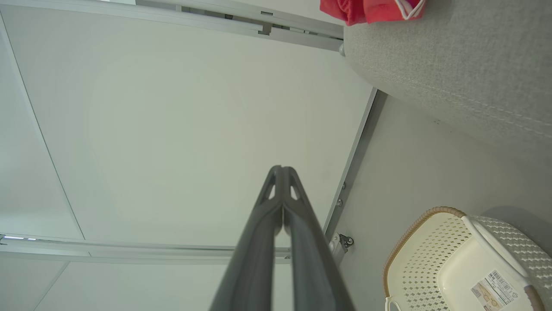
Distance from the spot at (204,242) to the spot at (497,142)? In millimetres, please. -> 1131 millimetres
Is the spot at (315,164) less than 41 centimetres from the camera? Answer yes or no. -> No
